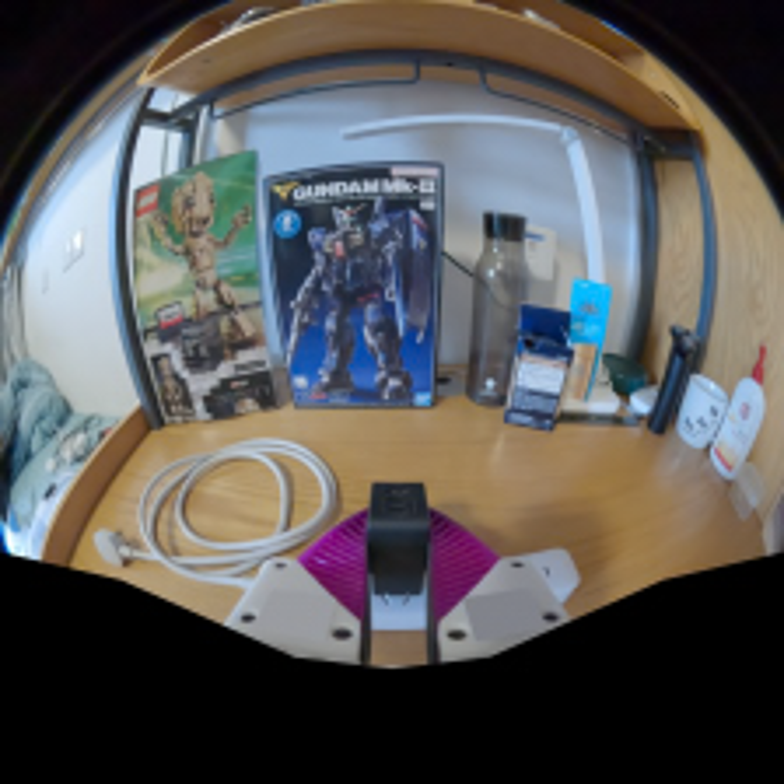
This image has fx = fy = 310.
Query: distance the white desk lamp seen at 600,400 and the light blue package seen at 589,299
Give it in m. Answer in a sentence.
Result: It comes to 0.154 m.
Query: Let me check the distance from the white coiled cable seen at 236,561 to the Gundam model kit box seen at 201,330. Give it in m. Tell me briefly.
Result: Around 0.286 m.
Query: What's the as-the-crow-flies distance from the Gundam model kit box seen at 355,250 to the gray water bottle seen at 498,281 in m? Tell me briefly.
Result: Best guess: 0.170 m.
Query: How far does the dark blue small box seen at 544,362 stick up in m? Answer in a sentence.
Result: I'd say 0.136 m.
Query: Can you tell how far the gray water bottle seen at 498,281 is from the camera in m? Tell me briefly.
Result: Estimated at 0.333 m.
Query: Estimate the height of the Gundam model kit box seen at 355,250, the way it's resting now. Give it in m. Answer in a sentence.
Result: Its top is 0.291 m up.
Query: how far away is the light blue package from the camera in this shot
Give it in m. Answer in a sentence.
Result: That's 0.308 m.
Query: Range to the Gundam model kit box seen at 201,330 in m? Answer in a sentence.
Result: The Gundam model kit box seen at 201,330 sits about 0.335 m away.
